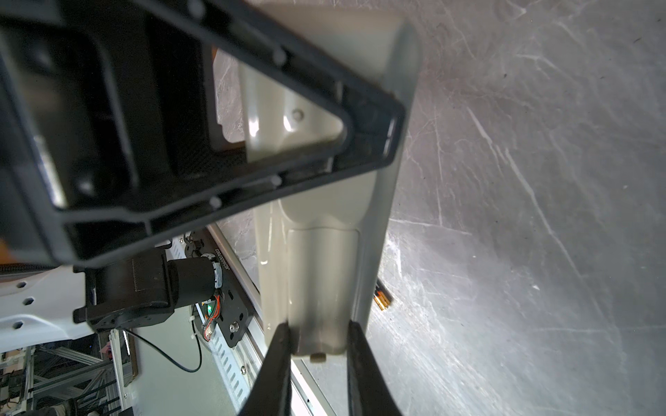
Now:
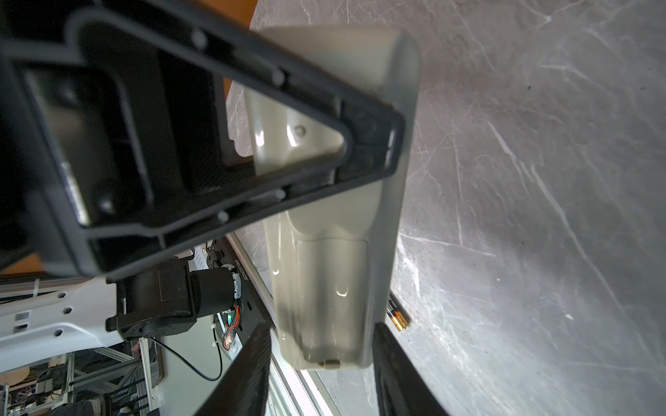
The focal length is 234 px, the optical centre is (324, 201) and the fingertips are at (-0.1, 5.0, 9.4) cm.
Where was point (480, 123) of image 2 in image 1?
[460, 109]
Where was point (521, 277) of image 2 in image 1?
[494, 253]
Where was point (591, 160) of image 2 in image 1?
[558, 143]
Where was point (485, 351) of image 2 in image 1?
[461, 324]
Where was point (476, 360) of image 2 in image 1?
[453, 333]
